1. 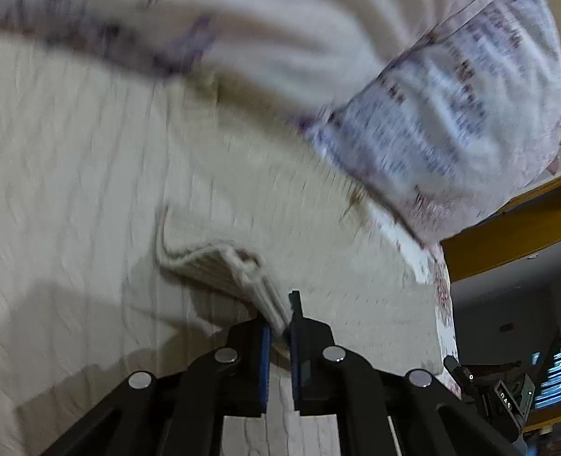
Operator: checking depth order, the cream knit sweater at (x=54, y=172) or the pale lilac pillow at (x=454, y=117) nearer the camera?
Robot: the cream knit sweater
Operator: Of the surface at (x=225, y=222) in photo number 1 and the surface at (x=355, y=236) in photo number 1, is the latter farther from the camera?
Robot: yes
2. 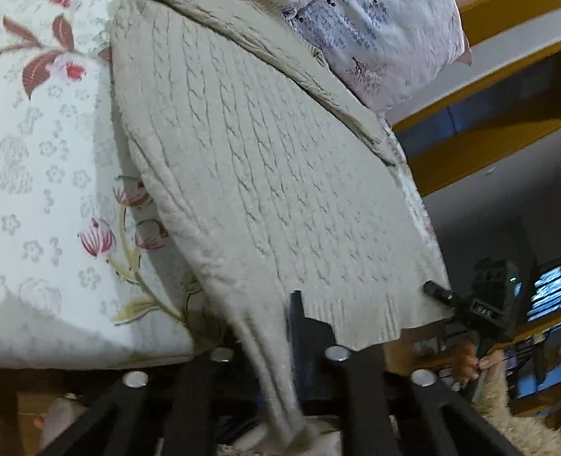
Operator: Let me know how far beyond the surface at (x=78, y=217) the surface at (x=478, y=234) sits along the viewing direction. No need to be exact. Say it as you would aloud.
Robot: two hundred fifty-five centimetres
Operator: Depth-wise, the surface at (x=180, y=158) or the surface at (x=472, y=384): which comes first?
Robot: the surface at (x=180, y=158)
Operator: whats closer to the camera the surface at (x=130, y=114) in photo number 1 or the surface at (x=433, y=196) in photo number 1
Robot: the surface at (x=130, y=114) in photo number 1
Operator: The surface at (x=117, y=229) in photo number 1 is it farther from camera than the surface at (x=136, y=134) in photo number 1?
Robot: no
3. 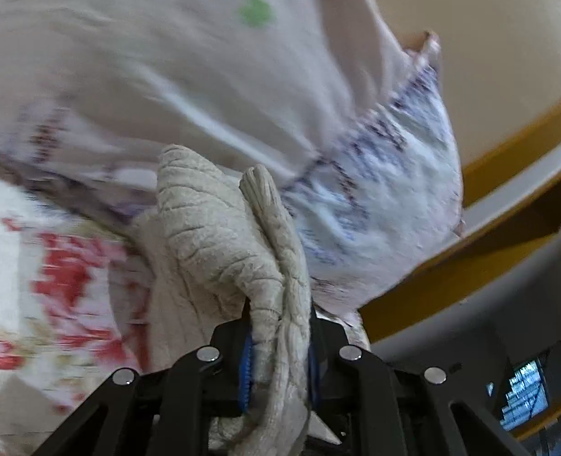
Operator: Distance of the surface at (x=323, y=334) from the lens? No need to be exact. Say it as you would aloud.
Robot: nine centimetres
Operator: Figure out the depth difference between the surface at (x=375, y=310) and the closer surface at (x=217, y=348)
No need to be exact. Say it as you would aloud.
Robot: one hundred sixty-nine centimetres
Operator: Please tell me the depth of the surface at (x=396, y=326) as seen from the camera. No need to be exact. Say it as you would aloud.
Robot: one hundred sixty-five centimetres
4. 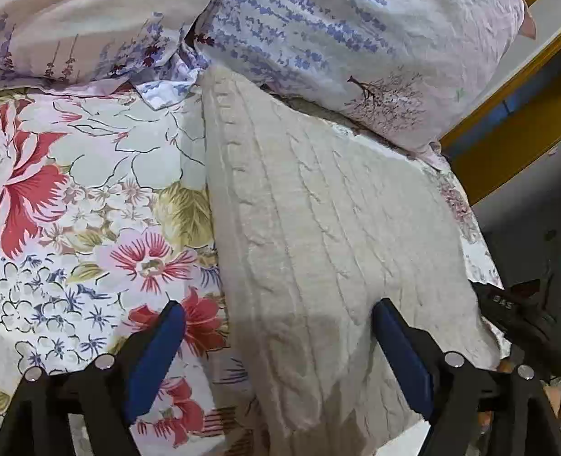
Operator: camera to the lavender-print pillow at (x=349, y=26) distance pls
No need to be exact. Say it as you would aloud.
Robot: twenty centimetres
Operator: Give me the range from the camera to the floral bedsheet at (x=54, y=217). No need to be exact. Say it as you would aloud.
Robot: ten centimetres
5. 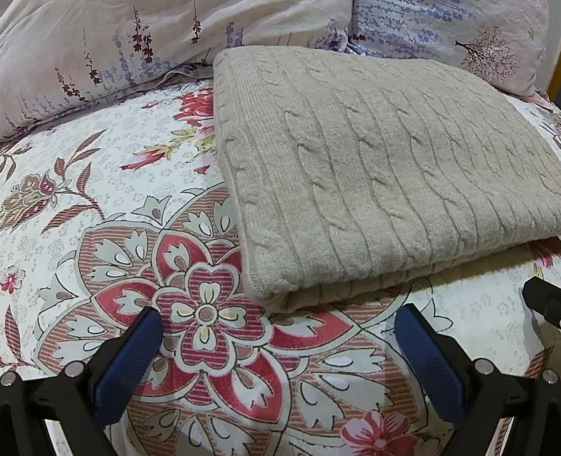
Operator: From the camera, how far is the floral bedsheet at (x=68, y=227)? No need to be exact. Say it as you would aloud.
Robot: fourteen centimetres
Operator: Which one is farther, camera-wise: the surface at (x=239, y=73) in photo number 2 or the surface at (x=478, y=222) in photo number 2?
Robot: the surface at (x=478, y=222) in photo number 2
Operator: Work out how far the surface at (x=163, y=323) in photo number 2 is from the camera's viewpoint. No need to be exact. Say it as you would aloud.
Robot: nine centimetres
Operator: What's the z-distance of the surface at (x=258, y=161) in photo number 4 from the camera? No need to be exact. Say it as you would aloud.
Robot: thirteen centimetres
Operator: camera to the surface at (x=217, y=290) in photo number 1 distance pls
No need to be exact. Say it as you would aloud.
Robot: thirteen centimetres
